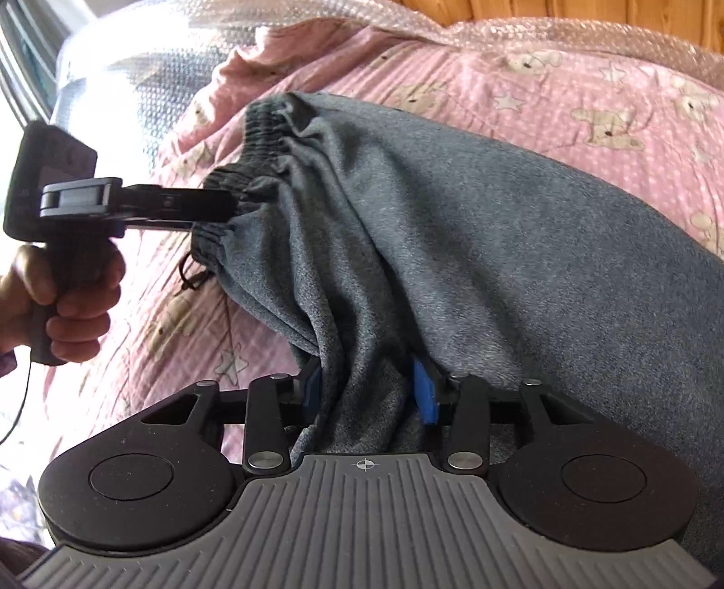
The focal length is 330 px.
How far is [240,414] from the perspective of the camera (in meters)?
0.082

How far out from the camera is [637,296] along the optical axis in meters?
0.123

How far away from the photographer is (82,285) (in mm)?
171

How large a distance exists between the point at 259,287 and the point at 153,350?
17.3 centimetres

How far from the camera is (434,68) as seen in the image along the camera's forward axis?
302 mm

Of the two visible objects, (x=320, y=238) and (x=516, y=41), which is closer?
(x=320, y=238)

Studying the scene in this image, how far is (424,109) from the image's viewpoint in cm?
27.3

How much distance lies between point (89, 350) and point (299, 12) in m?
0.473

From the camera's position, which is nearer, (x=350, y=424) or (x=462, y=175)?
(x=350, y=424)

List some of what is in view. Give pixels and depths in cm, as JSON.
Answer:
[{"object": "sweatpants", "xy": [453, 236], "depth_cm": 16.3}, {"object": "bedspread", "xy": [588, 91], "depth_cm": 21.7}]

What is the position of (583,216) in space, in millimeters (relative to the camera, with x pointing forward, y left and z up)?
(148, -114, 36)

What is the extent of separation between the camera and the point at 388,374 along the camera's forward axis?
13.6cm

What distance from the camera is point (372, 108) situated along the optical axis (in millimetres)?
212

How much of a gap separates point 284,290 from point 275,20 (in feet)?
1.447

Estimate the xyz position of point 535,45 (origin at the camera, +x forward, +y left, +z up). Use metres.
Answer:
(0.256, -0.177, 0.252)

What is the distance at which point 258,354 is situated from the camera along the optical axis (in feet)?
0.681

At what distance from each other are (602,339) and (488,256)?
0.069 meters

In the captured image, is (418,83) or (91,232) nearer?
(91,232)
